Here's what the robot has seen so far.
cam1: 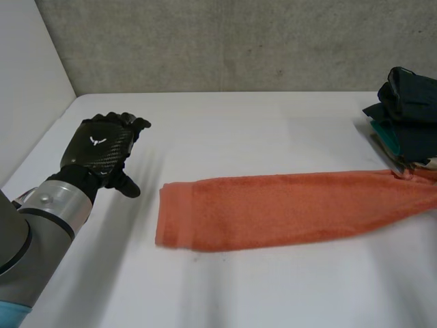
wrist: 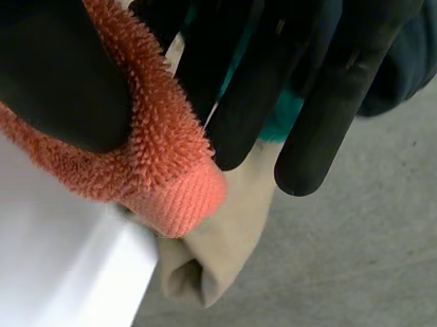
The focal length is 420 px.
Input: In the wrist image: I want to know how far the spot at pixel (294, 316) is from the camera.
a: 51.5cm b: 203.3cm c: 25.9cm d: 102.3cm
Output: d
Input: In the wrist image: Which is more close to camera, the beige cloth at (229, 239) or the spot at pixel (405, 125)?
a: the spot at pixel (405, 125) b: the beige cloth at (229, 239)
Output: b
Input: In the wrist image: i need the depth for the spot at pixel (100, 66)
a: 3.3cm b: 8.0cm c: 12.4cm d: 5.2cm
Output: b
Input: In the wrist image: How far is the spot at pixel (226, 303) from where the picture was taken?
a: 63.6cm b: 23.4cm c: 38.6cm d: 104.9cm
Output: d
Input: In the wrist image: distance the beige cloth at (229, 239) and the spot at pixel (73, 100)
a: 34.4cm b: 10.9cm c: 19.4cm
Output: c
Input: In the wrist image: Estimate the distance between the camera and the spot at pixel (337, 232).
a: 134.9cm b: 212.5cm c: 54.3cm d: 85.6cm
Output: d
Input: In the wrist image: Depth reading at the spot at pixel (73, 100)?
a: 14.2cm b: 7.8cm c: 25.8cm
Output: b
